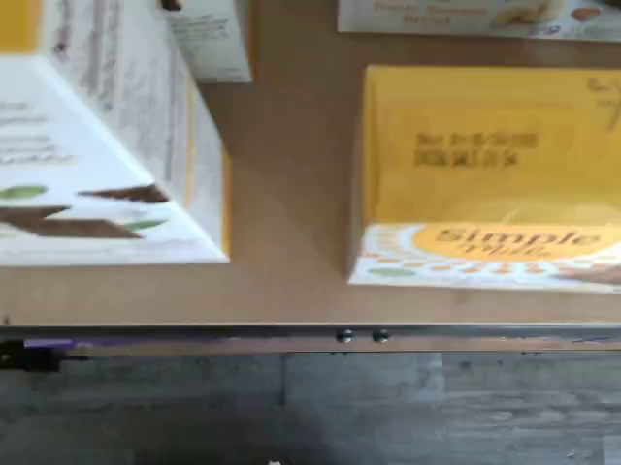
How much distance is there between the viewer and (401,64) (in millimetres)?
305

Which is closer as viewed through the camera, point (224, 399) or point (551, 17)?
point (551, 17)

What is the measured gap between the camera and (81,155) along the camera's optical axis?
134 mm

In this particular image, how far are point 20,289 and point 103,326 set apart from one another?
44mm

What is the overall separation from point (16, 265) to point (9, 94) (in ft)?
0.679

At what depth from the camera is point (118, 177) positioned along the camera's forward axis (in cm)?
15.1

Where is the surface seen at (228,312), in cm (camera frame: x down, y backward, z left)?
(3.3, -28.1, 4.3)

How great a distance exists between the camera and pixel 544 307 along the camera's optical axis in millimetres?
280

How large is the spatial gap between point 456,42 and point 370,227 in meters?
0.194

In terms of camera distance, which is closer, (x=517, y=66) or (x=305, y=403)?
(x=517, y=66)

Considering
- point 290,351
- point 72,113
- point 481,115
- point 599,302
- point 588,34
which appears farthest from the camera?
point 290,351

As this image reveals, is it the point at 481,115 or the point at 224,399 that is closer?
the point at 481,115

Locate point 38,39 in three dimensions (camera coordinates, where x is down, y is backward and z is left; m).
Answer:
(-0.033, -0.095, 0.045)

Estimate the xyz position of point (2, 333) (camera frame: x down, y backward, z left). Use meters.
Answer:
(0.048, -0.310, 0.167)

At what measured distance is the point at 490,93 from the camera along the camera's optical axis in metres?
0.156

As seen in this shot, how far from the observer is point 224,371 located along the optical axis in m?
1.003

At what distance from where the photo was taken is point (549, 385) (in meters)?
0.990

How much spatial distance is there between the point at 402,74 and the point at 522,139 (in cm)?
3.6

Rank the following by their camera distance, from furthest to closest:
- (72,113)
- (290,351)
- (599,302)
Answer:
(290,351), (599,302), (72,113)

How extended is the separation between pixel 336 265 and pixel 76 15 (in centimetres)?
19.2

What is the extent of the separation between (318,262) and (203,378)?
0.776 metres

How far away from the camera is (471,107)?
0.155 metres

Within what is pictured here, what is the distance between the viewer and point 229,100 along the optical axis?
30.2 cm
